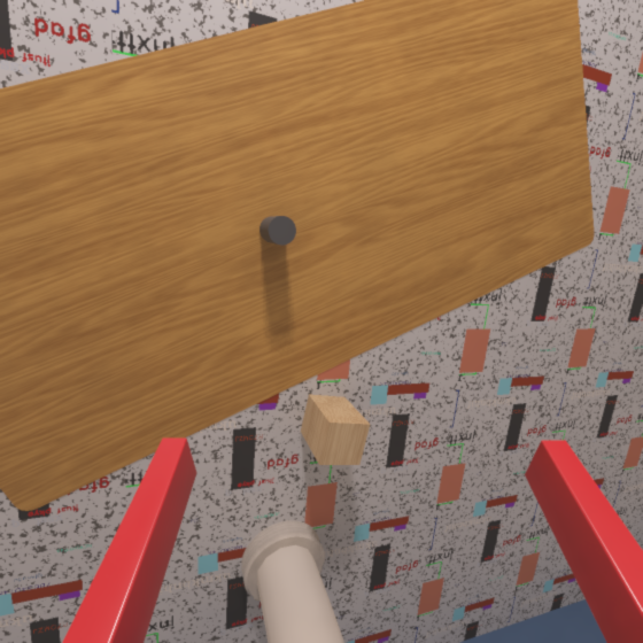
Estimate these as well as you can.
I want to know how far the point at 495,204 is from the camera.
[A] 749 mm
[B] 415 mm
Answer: [B] 415 mm
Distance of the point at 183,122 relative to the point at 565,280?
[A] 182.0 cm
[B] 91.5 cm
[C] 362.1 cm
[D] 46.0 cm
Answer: [D] 46.0 cm
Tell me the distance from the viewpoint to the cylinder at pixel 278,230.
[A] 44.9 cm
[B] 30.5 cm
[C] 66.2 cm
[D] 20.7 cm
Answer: [B] 30.5 cm
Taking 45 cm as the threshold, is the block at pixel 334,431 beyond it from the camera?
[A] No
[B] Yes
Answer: [A] No
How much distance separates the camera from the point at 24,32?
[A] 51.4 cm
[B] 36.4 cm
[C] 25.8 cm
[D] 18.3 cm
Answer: [C] 25.8 cm
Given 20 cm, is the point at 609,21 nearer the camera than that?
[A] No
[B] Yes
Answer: [A] No
